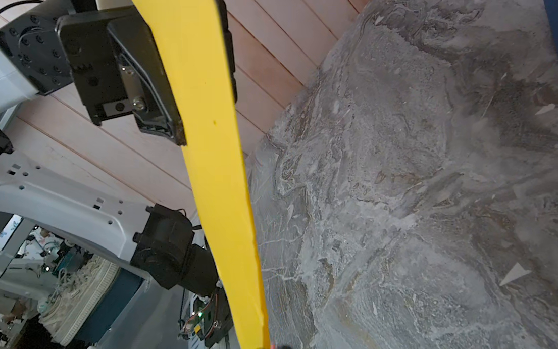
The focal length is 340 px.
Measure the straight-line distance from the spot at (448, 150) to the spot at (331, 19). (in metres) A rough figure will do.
0.45 m
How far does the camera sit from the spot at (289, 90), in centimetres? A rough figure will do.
76 cm
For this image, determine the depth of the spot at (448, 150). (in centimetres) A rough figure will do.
36 cm
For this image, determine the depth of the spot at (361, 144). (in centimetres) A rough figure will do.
48 cm
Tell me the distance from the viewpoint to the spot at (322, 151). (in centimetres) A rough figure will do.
55 cm
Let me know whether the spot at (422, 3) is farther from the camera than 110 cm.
No
